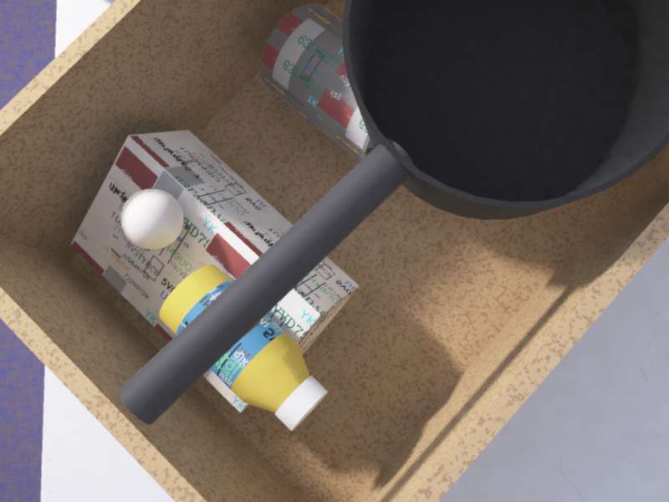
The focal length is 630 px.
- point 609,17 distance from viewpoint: 38.1 cm
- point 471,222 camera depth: 48.6 cm
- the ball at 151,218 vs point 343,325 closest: the ball at 151,218
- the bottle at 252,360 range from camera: 34.8 cm
